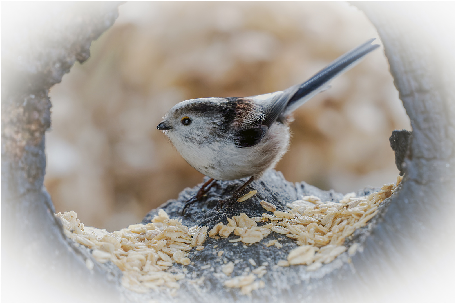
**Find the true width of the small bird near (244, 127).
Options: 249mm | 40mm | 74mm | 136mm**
40mm

